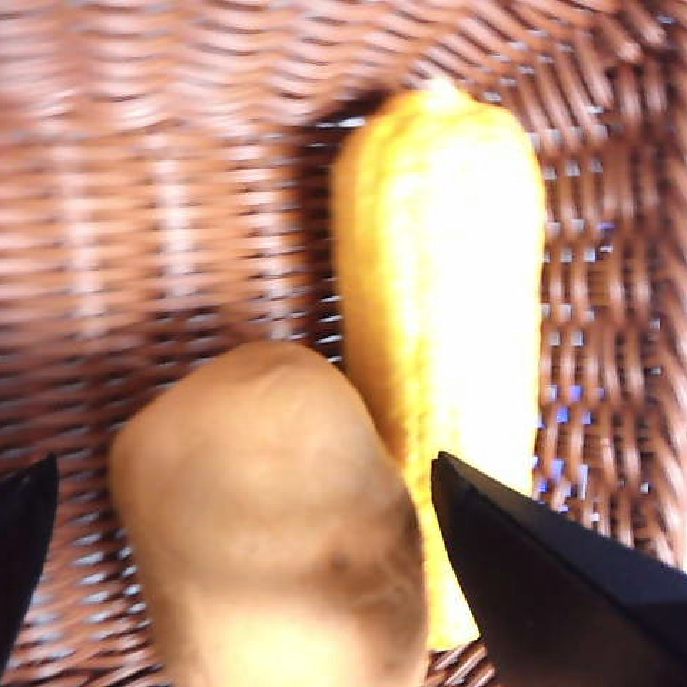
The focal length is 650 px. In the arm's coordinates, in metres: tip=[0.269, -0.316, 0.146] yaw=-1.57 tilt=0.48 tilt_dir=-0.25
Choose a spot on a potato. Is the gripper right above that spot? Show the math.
Potato: pixel (265, 517)
Spot straight below the gripper: (246, 476)
Gap right in the image ≈ 0.002 m
Gap up in the image ≈ -0.006 m
Image right, in the arm's axes = (cos(yaw), sin(yaw)) = (cos(-1.57), sin(-1.57)) = (0.001, -1.000)
Image up, in the arm's axes = (-sin(yaw), cos(yaw)) = (1.000, 0.001)
Move = gap right × image right + gap up × image up = 0.002 × (0.001, -1.000) + (-0.006) × (1.000, 0.001) = (-0.006, -0.002) m
Target = tip + move = (0.269, -0.316) + (-0.006, -0.002) = (0.263, -0.318) m
Distance to move = √((-0.006)² + (-0.002)²) = 0.006 m
Lined up (within 0.02 m)? 0.006 < 0.02, so yes
